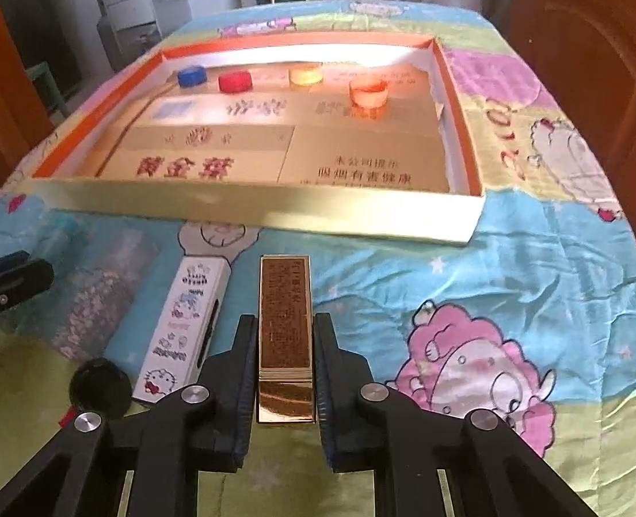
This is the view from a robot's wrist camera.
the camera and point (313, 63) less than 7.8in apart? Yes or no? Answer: No
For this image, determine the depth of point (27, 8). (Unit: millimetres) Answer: 1355mm
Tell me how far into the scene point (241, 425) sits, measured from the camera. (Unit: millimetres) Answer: 72mm
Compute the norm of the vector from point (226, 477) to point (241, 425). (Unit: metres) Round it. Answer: 0.07m
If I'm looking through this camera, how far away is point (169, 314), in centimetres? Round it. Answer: 15cm
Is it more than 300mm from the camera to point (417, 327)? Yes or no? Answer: No
